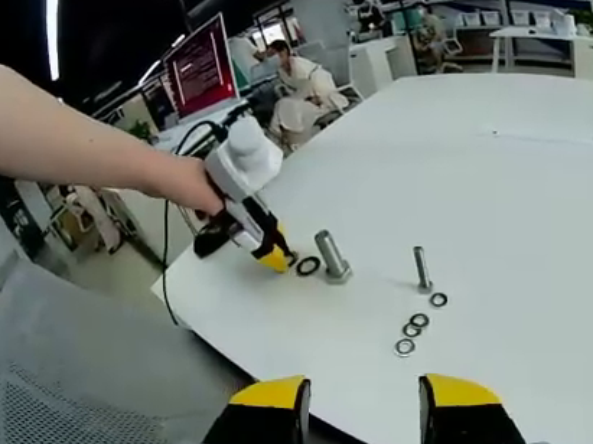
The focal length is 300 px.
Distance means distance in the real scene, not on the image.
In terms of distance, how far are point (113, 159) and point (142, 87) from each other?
233.63 inches

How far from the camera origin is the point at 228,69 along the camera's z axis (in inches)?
26.71

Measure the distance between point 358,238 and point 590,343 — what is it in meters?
0.318

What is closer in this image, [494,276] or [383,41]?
[494,276]

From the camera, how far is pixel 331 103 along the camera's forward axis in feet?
8.966

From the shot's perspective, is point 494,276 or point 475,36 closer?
point 494,276

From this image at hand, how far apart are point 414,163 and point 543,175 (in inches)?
9.18

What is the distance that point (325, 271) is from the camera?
387mm

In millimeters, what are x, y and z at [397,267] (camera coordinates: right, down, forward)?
(118, 53, 341)

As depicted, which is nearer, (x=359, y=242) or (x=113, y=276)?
(x=359, y=242)

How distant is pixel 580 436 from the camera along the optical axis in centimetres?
10.7

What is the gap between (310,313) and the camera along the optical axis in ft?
1.119

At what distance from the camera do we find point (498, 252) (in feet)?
0.952

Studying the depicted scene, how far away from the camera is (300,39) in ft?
16.208

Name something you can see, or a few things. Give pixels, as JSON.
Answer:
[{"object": "grey mesh chair", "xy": [58, 405]}]

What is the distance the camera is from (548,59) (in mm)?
3152

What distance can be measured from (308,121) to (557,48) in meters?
4.328

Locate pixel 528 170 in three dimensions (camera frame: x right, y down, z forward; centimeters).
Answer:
(36.0, -9.1, 37.6)
